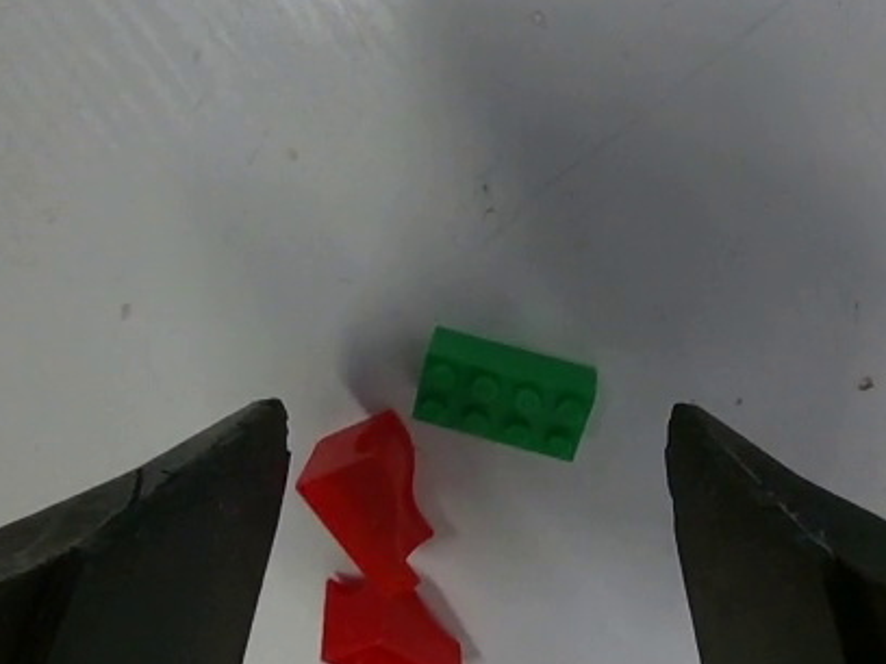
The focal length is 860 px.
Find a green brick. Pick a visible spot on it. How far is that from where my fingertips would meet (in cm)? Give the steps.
Where the fingertips would meet: at (473, 422), depth ≈ 14.9 cm
Green brick: at (507, 393), depth ≈ 15.7 cm
Ahead = object depth − fingertip depth = 15.7 − 14.9 = 0.8 cm
Right of the fingertips ≈ 0.6 cm
Down from the fingertips ≈ -0.4 cm
Distance = √(ahead² + right² + down²) = √(0.8² + 0.6² + (-0.4)²) = 1.1 cm
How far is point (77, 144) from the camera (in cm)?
15.1
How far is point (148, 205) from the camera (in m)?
0.155
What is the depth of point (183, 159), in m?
0.150
